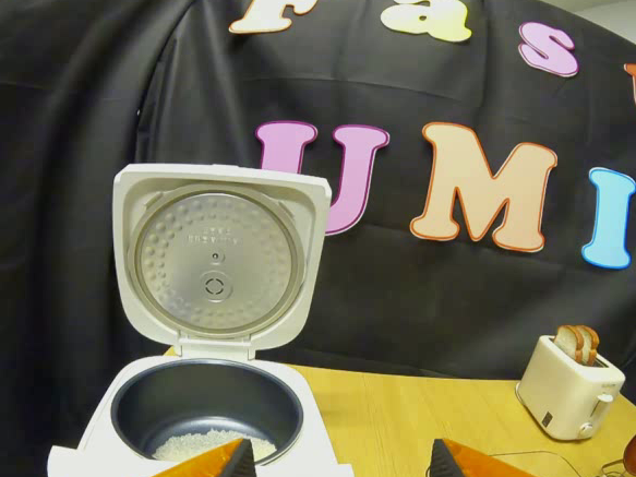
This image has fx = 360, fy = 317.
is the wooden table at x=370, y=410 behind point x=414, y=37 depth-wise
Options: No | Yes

No

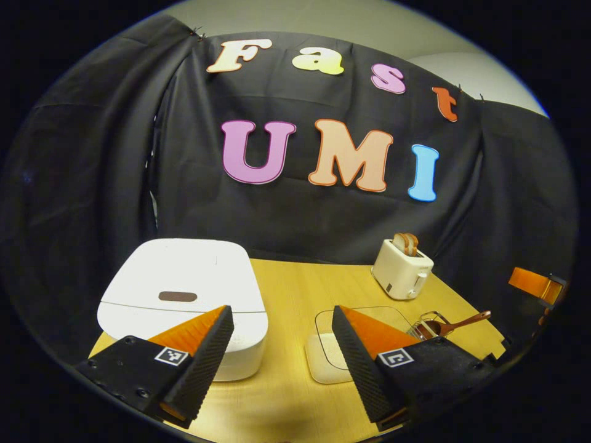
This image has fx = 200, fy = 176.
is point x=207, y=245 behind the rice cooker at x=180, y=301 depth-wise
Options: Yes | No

Yes

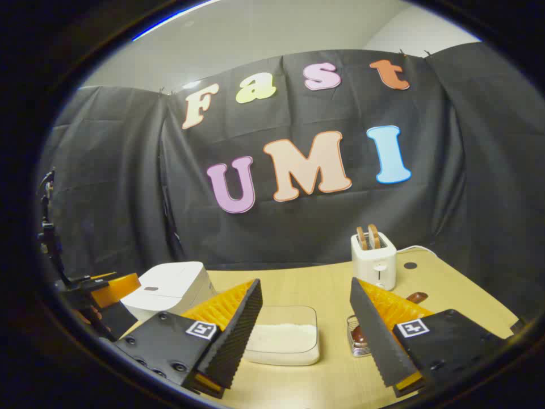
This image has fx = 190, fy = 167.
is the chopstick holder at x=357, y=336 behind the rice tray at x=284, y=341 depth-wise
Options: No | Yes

No

